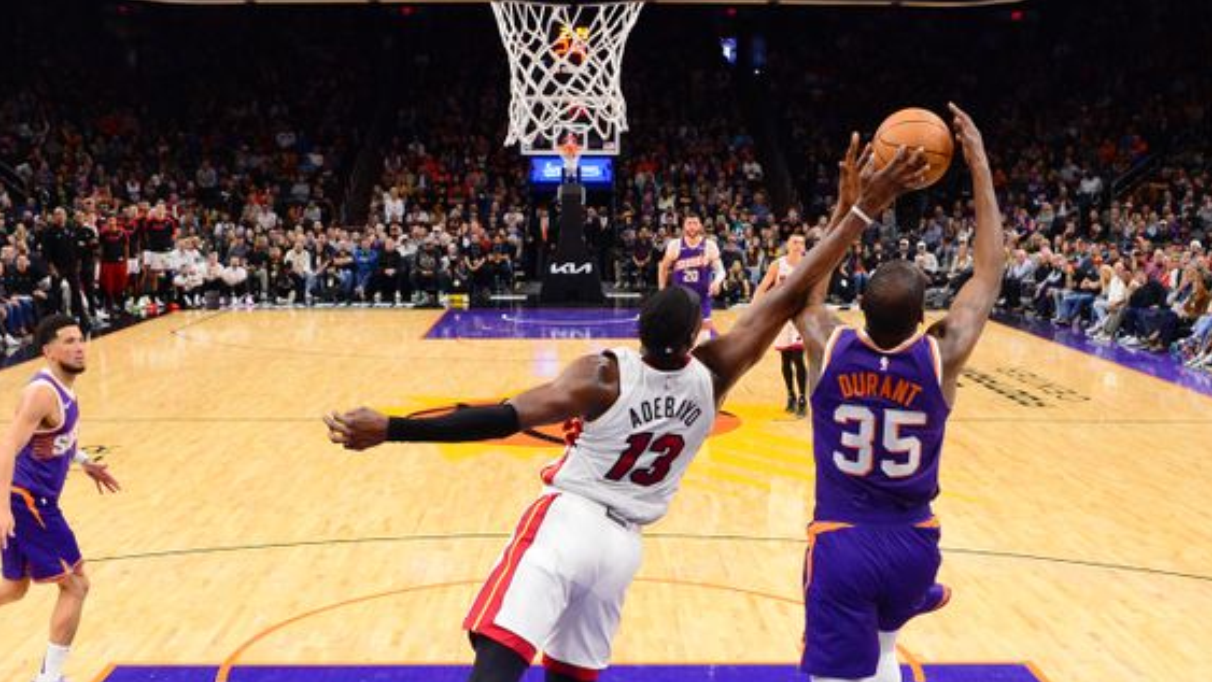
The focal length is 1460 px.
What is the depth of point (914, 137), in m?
5.36
